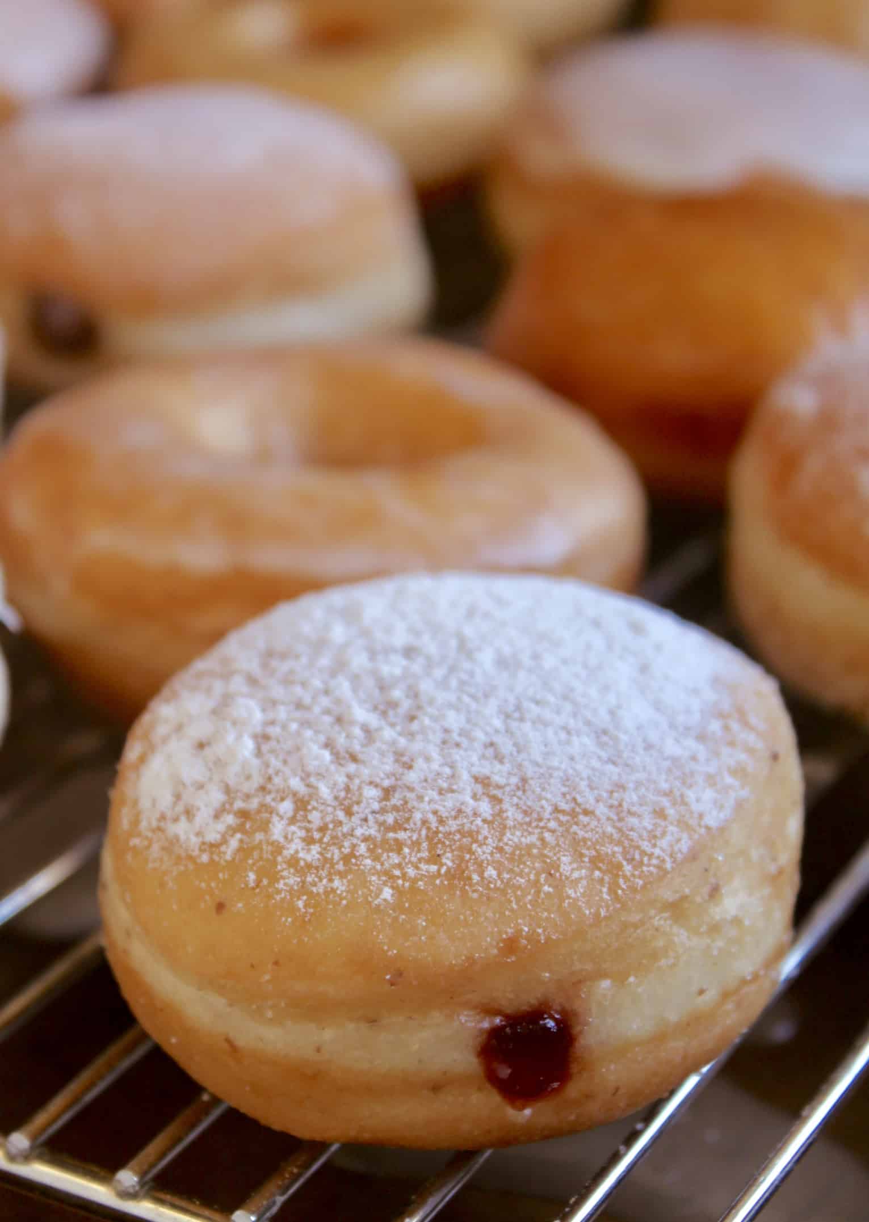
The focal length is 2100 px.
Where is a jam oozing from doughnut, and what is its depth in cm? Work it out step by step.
Position in the image: (528, 1056)
Opposite edges: (499, 1092), (561, 1014)
Size in the image = sqrt((561 - 499)**2 + (1092 - 1014)**2) = 100 px
Actual size ~ 1.2 cm
Distance from the camera = focal length * actual size / size in the image = 2100 * 1.2 / 100 = 25.2 cm
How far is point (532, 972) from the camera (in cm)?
25.5
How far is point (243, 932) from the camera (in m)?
0.26
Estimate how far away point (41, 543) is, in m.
0.35
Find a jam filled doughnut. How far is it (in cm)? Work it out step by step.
Position in the image: (453, 858)
Opposite edges: (101, 907), (796, 814)
Size in the image = sqrt((796 - 101)**2 + (907 - 814)**2) = 701 px
Actual size ~ 8.9 cm
Distance from the camera = focal length * actual size / size in the image = 2100 * 8.9 / 701 = 26.7 cm
